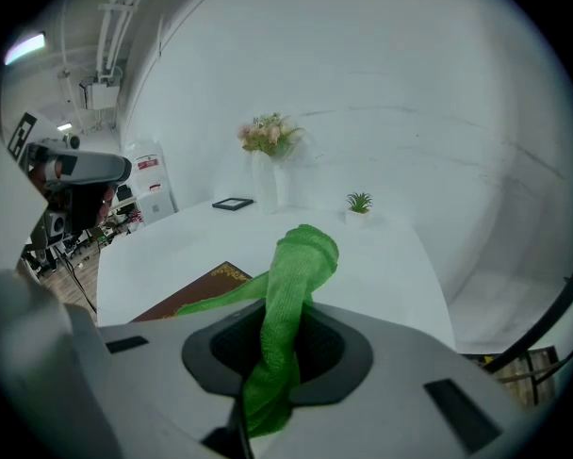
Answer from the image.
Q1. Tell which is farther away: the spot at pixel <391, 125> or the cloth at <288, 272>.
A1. the spot at pixel <391, 125>

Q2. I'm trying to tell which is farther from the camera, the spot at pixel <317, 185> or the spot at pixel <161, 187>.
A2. the spot at pixel <161, 187>

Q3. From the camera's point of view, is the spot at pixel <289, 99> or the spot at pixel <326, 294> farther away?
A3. the spot at pixel <289, 99>

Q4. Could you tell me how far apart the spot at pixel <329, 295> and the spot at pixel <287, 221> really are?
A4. about 10.6 inches

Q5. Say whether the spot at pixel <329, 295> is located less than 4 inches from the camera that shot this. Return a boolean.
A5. false

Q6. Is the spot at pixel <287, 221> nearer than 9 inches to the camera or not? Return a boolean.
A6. false

